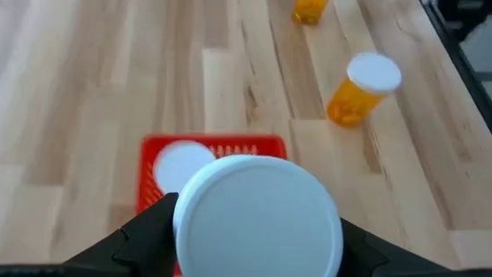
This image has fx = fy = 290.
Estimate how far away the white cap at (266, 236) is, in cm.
6.6
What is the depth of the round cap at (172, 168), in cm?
20.6
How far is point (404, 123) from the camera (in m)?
0.316
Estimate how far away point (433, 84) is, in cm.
34.7
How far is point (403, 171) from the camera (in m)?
0.289
